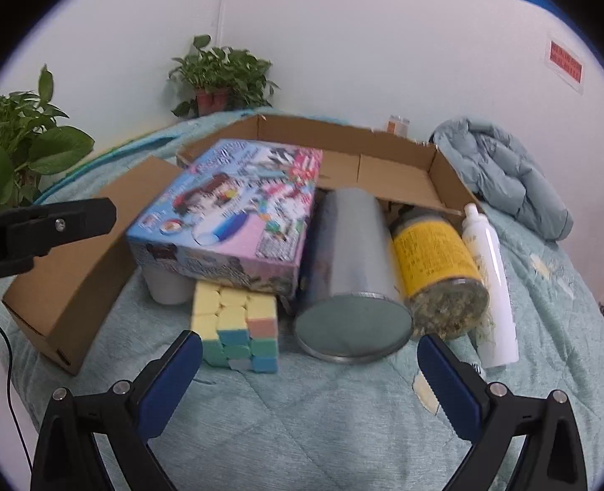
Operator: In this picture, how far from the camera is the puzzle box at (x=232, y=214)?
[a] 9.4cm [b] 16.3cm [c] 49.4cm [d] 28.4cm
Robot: [b] 16.3cm
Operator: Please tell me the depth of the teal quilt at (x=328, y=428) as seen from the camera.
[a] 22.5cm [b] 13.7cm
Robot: [b] 13.7cm
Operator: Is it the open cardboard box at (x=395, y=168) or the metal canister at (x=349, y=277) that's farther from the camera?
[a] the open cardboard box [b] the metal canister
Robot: [a] the open cardboard box
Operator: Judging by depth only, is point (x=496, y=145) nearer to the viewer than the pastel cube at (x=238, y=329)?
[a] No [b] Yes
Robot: [a] No
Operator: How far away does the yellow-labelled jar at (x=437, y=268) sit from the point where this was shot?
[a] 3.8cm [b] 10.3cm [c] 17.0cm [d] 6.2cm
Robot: [c] 17.0cm
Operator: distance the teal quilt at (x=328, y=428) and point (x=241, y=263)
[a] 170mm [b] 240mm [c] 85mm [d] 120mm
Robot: [d] 120mm
